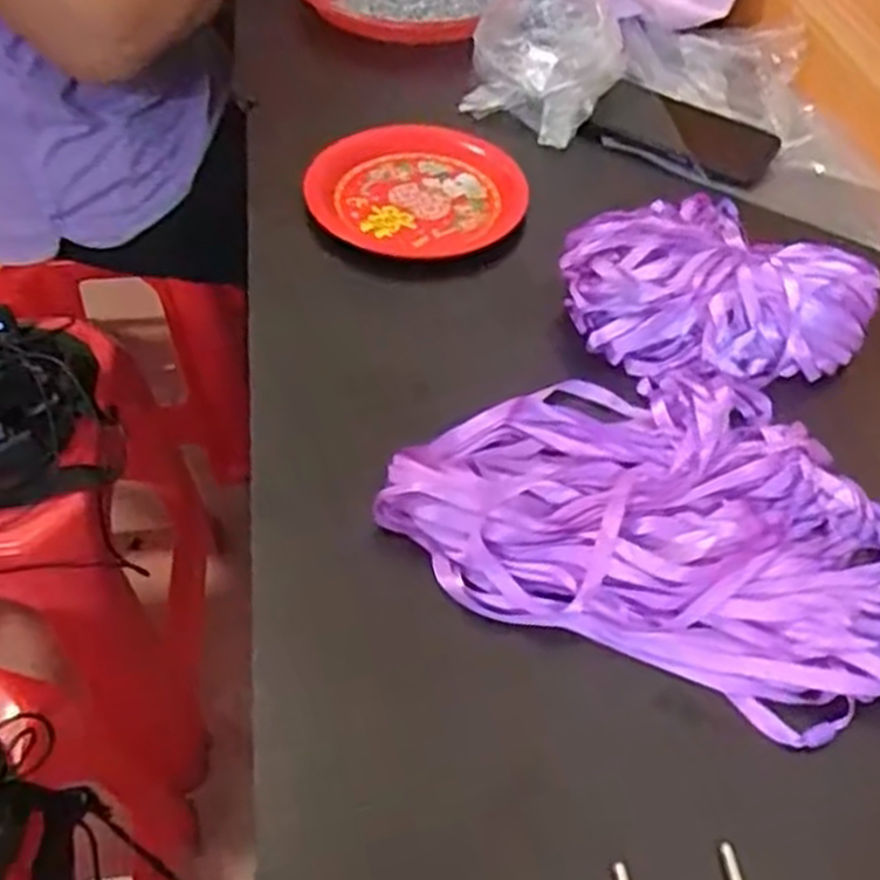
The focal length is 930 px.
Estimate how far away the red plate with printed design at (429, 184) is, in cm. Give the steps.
Edges: (302, 192), (529, 192)
Actual size ≈ 17.9 cm
Size in pixels = 529 - 302 = 227 px
Depth = focal length * actual size / size in pixels = 930 * 17.9 / 227 = 73.3 cm
